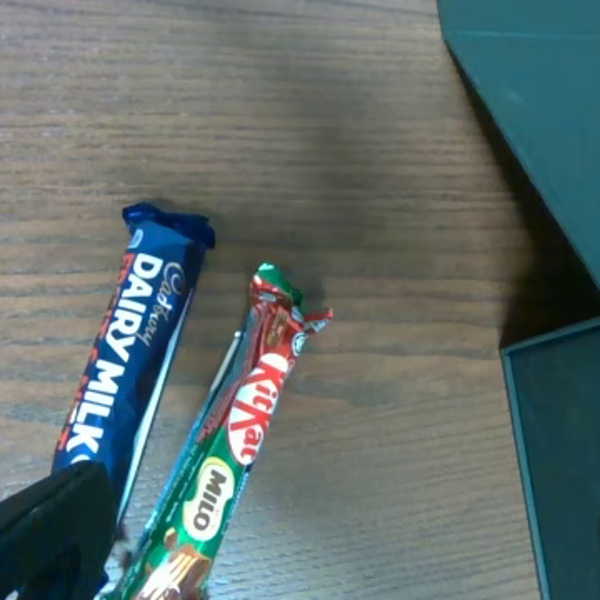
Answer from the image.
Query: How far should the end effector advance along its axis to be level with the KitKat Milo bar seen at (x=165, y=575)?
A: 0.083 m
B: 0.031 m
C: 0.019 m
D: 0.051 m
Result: D
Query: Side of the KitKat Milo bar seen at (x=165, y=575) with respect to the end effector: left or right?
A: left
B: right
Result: A
